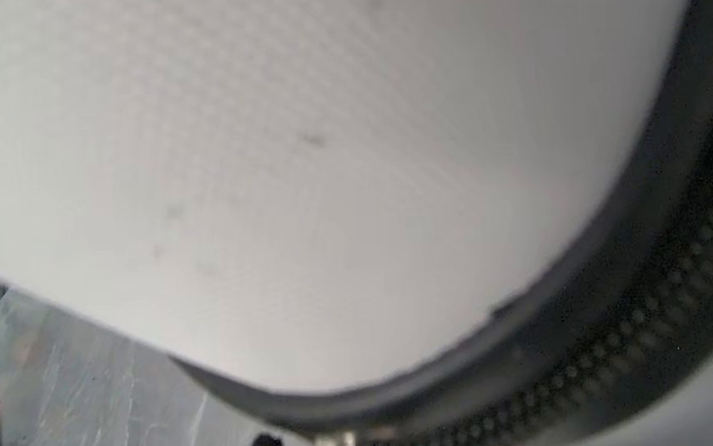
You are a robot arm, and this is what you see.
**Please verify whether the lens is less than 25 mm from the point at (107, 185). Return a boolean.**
false

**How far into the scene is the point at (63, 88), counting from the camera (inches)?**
Close to 1.6 in.

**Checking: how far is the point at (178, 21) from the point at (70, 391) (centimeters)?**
~35.1 cm

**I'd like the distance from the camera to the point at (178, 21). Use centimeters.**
The point at (178, 21) sits about 4.1 cm away.

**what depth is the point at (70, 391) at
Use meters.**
I'd estimate 0.336 m.

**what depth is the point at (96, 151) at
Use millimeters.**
That's 46 mm.

